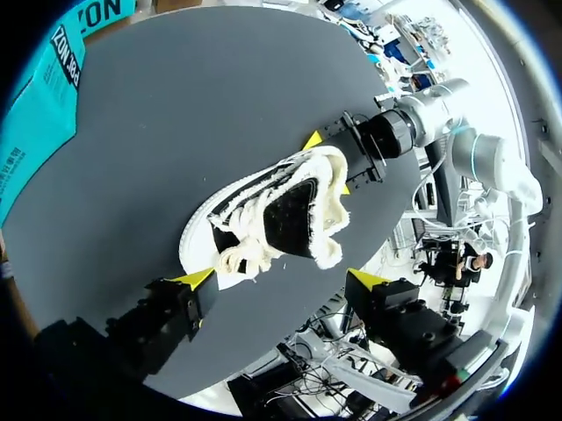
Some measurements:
Q1. What's the camera depth reading for the point at [136, 288]?
A1. The point at [136, 288] sits 17 cm from the camera.

Q2. What's the camera depth reading for the point at [322, 52]?
A2. The point at [322, 52] sits 35 cm from the camera.

Q3. What's the camera depth reading for the point at [385, 74]?
A3. The point at [385, 74] sits 89 cm from the camera.

Q4. What's the camera depth reading for the point at [406, 185]?
A4. The point at [406, 185] sits 47 cm from the camera.

